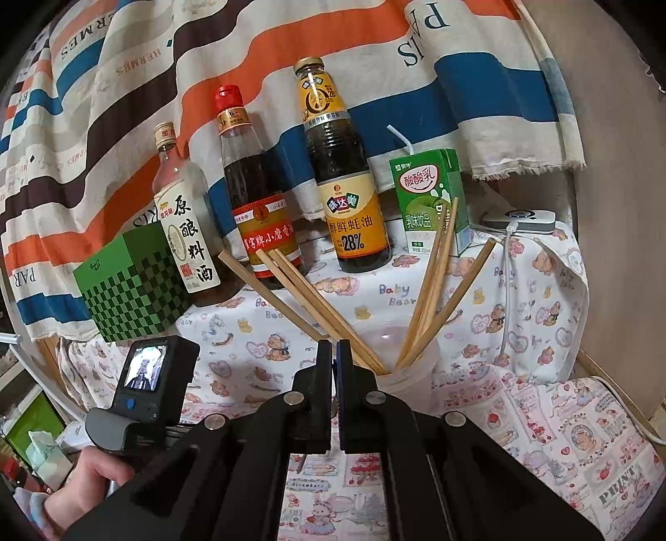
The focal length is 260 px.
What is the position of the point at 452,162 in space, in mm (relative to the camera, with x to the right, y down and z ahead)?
(118, -116, 214)

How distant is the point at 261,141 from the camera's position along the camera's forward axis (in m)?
0.279

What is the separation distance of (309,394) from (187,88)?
0.373 metres

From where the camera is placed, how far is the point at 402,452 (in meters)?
0.054

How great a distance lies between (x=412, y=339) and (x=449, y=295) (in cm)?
6.9

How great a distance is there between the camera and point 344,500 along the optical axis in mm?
163

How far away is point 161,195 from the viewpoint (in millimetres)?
255

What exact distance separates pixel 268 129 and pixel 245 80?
0.086m

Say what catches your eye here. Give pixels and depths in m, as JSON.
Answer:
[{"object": "translucent cup", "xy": [412, 379], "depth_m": 0.176}, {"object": "green drink carton", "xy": [429, 200], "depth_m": 0.236}, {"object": "green checked box", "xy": [133, 287], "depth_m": 0.244}]

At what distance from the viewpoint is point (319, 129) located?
0.218 meters

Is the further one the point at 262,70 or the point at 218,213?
the point at 218,213

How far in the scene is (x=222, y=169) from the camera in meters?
0.275

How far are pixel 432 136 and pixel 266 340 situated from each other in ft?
1.024

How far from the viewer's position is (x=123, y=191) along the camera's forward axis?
0.294m

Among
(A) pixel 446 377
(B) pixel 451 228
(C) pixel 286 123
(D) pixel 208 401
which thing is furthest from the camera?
(D) pixel 208 401

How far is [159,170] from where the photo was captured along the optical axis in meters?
0.252

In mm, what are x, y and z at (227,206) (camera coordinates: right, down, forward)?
(-133, -93, 293)

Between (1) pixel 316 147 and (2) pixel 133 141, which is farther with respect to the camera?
(2) pixel 133 141
